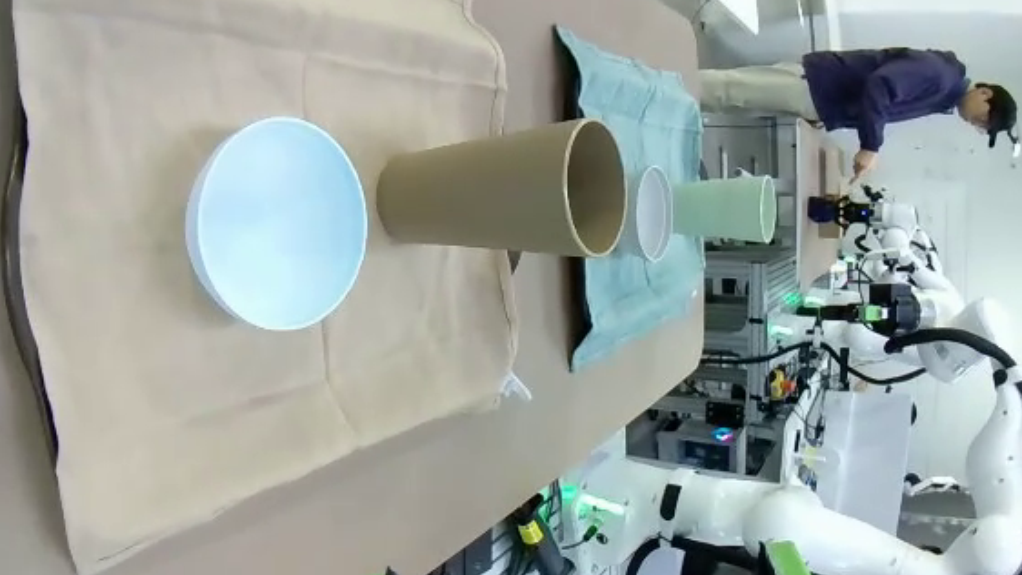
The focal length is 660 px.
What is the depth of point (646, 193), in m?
0.753
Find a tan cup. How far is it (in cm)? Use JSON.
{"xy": [544, 190], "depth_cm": 36.9}
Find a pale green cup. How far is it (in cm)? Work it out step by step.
Pixel: (713, 208)
Opposite edges: (724, 179), (724, 237)
Apparent span = 237 - 179 = 58 px
True span ~ 7.5 cm
Distance from the camera = focal length * true span / apparent span = 660 * 7.5 / 58 = 85.3 cm
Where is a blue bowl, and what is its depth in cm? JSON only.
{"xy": [277, 213], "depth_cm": 35.2}
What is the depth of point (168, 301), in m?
0.317
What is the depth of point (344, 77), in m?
0.408
